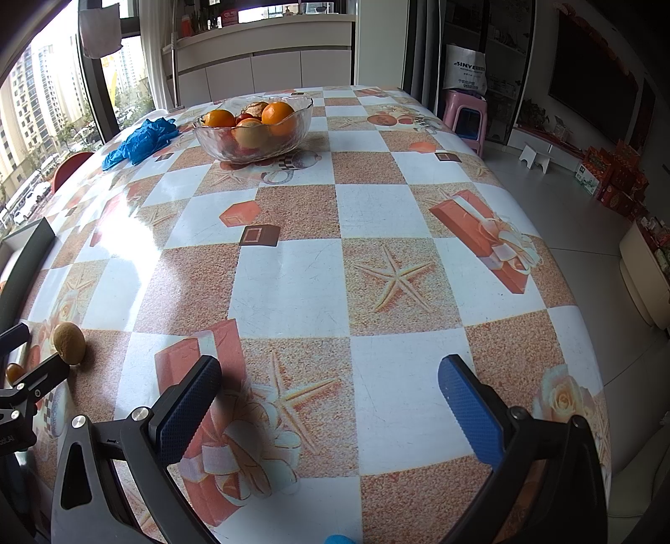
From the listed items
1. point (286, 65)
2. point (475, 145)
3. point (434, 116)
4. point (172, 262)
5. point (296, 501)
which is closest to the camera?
point (296, 501)

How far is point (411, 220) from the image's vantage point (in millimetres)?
171

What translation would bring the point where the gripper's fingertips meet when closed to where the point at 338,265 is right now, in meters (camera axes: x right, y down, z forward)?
(0.005, -0.048, 0.019)

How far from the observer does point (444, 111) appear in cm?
118.3

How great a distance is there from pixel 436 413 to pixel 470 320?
5.4cm

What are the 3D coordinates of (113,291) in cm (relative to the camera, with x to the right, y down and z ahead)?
(-15.6, 0.4, 13.8)

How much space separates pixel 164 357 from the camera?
11.3 cm

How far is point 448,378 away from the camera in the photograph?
0.098 metres

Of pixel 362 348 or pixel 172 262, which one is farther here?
pixel 172 262

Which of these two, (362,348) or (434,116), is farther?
(434,116)

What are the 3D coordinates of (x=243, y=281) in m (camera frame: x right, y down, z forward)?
(-0.049, -0.002, 0.142)

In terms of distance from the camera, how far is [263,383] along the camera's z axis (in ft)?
0.357

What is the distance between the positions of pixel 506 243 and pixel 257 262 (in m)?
0.172

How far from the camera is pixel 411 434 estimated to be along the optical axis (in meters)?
0.094

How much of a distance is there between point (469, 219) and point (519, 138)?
2309 mm

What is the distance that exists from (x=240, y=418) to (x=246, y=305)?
0.059 m

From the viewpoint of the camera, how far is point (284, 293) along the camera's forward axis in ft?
0.452

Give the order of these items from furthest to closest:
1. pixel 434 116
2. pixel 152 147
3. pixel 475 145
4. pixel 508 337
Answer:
pixel 475 145
pixel 434 116
pixel 152 147
pixel 508 337

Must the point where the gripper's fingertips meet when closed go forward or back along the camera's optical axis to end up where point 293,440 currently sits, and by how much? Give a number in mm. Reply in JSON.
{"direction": "back", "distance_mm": 35}

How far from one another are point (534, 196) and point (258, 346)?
1.856 meters

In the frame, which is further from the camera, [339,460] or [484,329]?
[484,329]

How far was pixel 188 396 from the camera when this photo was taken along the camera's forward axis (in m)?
0.076

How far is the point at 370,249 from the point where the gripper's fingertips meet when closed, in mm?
69

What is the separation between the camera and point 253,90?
1160 mm

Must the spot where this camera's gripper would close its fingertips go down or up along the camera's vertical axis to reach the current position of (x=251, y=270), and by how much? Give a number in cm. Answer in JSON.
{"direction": "up", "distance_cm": 4.5}

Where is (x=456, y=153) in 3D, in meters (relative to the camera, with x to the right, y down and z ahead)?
(0.140, -0.146, 0.232)

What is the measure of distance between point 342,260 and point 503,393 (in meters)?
0.117
